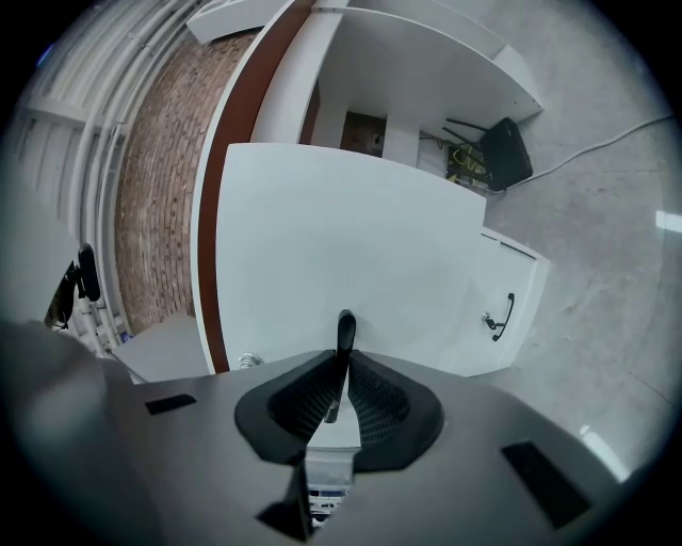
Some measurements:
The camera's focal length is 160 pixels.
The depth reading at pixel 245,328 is 96 mm.
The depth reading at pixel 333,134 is 524 mm.
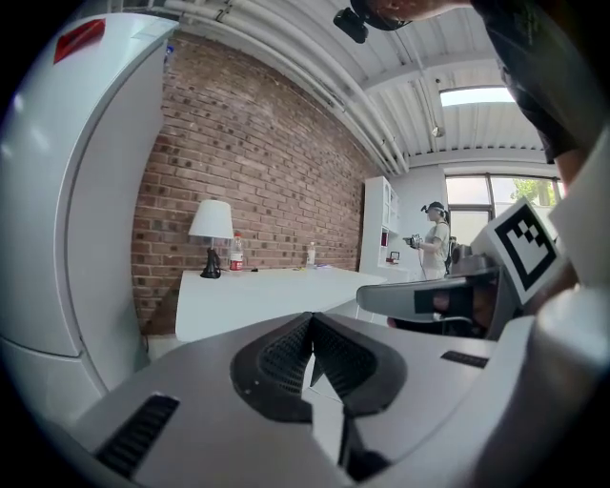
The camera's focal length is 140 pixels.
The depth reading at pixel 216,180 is 704 mm.
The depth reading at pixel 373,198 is 1709 mm.
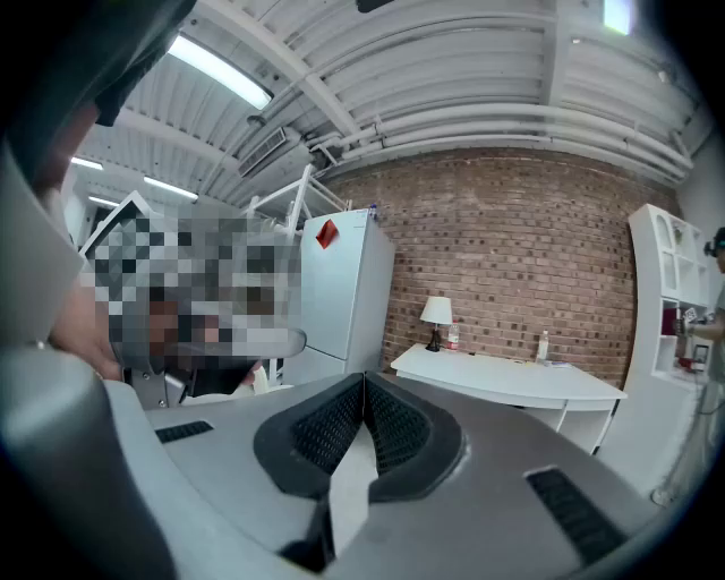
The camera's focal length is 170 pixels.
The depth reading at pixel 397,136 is 1225 mm.
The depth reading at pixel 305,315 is 1017 mm.
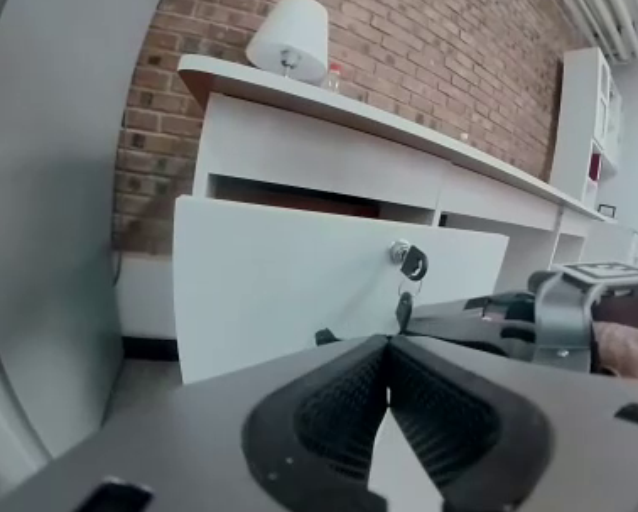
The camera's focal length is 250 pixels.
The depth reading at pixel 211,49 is 581 mm.
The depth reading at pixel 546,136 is 1096 mm.
